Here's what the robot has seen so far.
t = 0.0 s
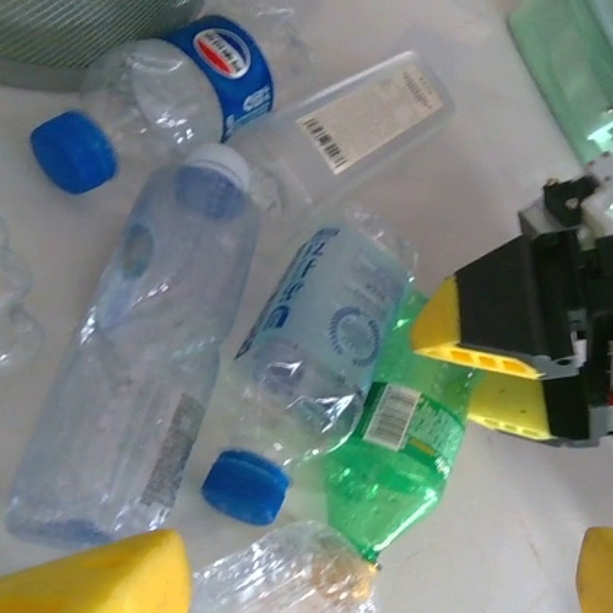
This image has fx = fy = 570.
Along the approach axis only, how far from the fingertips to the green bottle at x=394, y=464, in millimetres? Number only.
138
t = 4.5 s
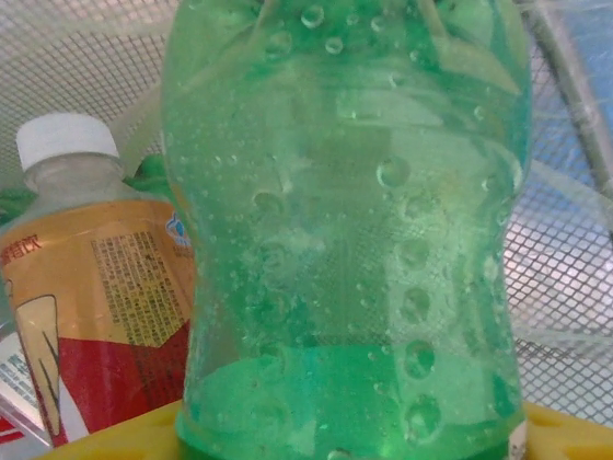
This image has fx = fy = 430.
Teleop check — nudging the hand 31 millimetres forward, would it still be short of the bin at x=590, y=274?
Yes
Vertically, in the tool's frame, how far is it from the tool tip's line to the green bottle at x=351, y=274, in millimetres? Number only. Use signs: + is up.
43
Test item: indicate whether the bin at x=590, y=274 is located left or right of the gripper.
right
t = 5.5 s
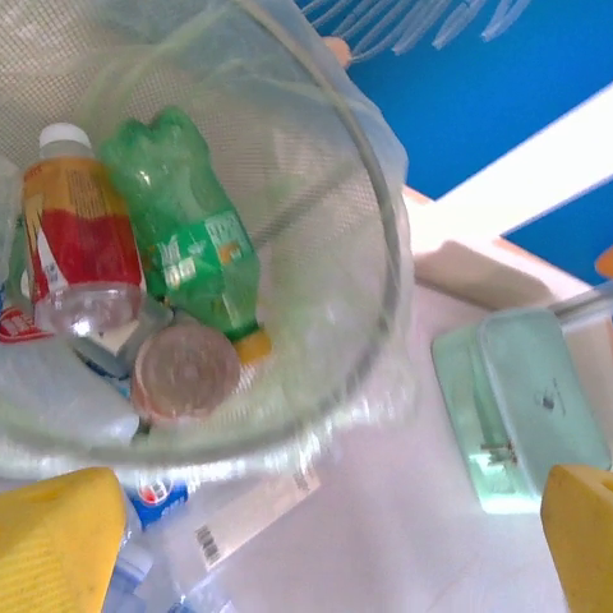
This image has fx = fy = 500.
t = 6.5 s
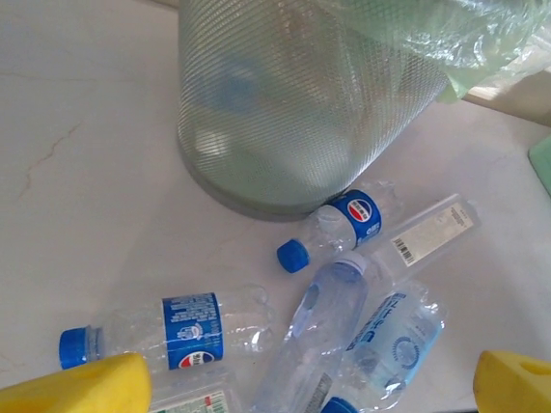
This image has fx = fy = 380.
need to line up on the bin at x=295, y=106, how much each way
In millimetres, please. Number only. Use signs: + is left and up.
10, 36
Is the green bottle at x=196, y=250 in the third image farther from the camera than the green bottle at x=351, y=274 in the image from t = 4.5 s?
Yes
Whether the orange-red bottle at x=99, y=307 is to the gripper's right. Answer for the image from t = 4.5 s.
No
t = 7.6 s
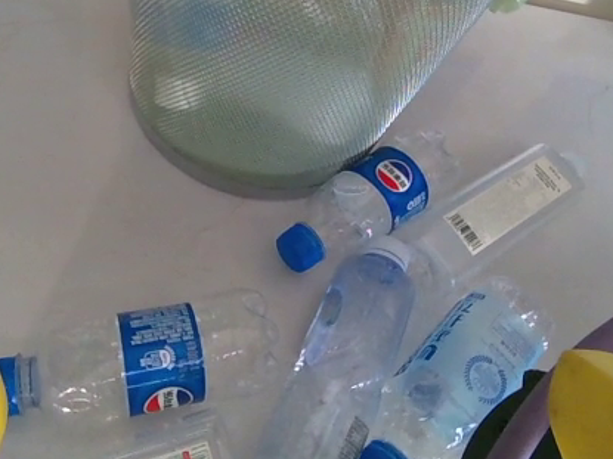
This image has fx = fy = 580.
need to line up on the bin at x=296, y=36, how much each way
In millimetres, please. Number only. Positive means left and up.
-12, 5
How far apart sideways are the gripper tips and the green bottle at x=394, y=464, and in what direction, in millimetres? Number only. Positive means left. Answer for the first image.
-7
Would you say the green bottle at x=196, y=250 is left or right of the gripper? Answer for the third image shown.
left
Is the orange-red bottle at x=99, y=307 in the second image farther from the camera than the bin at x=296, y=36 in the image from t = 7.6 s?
No
